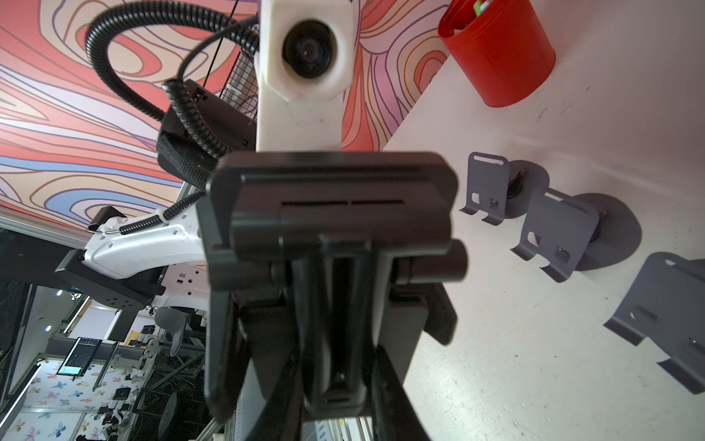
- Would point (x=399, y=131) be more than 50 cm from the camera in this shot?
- Yes
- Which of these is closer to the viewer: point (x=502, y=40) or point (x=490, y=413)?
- Point (x=490, y=413)
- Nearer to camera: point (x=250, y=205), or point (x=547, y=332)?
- Point (x=250, y=205)
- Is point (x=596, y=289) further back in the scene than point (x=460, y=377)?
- No
